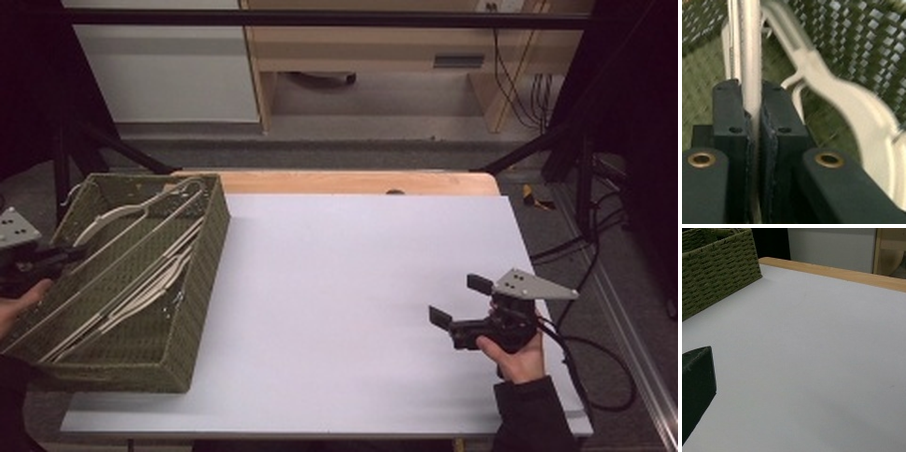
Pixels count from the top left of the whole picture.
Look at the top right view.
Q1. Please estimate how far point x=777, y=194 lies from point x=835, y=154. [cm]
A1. 1.8 centimetres

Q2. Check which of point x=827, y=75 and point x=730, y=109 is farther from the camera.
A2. Point x=827, y=75

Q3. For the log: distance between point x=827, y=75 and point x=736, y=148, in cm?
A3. 18.1 centimetres

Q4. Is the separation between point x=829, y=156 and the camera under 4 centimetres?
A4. No

